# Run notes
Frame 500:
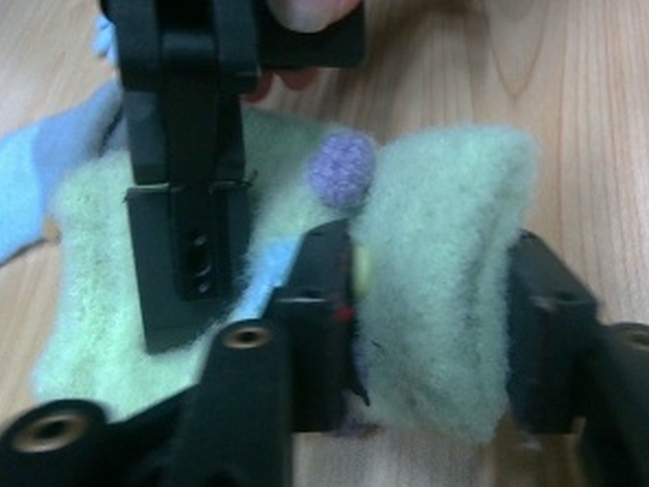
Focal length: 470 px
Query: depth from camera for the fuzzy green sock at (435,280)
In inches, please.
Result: Approx. 3.1 inches
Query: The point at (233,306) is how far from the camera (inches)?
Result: Approx. 4.0 inches
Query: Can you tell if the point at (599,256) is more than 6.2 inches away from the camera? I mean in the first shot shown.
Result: No
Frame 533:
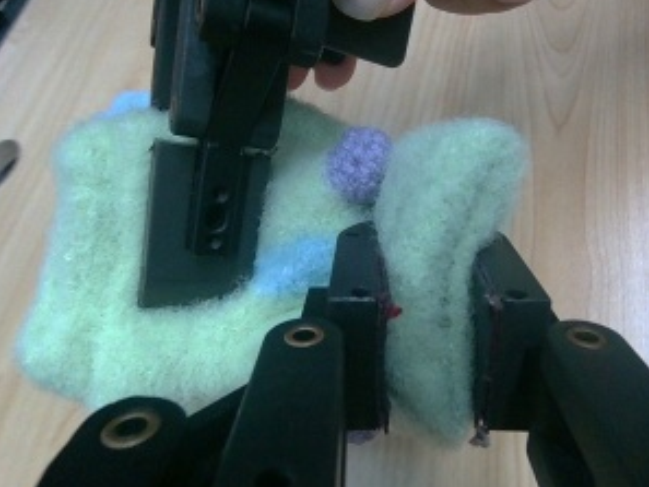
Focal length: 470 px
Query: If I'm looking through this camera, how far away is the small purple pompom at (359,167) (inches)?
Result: Approx. 4.2 inches
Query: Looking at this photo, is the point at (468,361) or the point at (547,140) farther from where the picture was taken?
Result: The point at (547,140)
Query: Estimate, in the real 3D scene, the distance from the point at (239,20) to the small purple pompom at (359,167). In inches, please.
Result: Approx. 1.5 inches
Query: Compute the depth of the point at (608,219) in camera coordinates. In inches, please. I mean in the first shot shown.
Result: Approx. 4.0 inches
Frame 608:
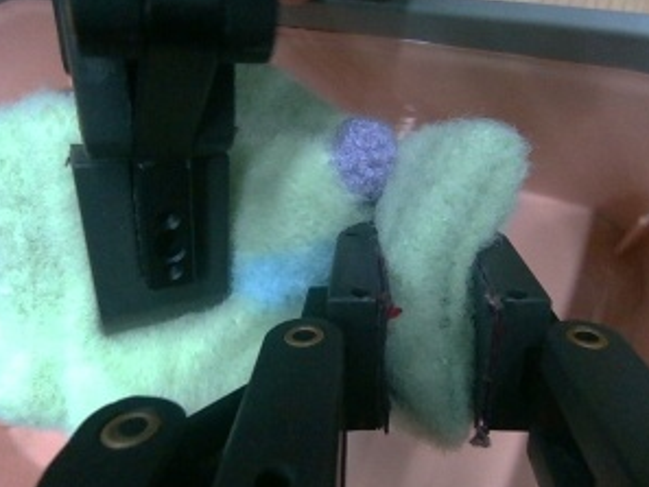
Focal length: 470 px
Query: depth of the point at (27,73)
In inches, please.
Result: Approx. 8.1 inches
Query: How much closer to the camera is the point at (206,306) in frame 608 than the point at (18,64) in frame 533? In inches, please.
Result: 12.3 inches
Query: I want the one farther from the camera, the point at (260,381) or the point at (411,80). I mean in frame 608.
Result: The point at (411,80)
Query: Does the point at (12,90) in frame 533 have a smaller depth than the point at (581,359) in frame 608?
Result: No
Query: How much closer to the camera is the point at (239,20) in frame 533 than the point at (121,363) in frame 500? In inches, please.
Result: 0.8 inches
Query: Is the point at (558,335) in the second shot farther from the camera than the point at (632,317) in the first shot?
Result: No
